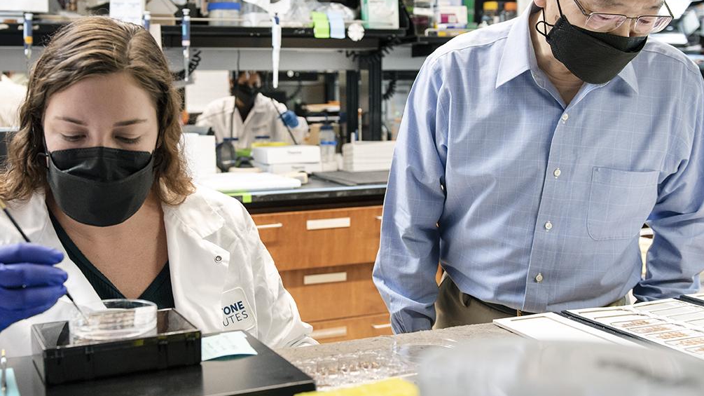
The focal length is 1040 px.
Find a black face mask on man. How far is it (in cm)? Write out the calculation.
Location: (588, 48)
Edge pixels: (536, 27), (627, 63)
Span in the image = √((627 - 536)² + (63 - 27)²) = 98 px
True span ≈ 14.3 cm
Depth = focal length · true span / span in the image = 1040 · 14.3 / 98 = 151.8 cm
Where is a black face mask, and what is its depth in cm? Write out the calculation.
Location: (100, 183)
Edge pixels: (47, 181), (153, 183)
Span in the image = √((153 - 47)² + (183 - 181)²) = 106 px
True span ≈ 14.0 cm
Depth = focal length · true span / span in the image = 1040 · 14.0 / 106 = 137.4 cm
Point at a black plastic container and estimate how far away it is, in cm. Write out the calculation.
Location: (113, 352)
Edge pixels: (33, 358), (198, 344)
Span in the image = √((198 - 33)² + (358 - 344)²) = 166 px
True span ≈ 16.9 cm
Depth = focal length · true span / span in the image = 1040 · 16.9 / 166 = 105.9 cm
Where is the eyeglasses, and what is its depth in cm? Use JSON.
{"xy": [620, 19], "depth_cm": 145.7}
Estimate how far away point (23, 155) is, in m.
1.463
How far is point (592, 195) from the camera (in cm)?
157.0
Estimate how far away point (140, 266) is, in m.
1.459
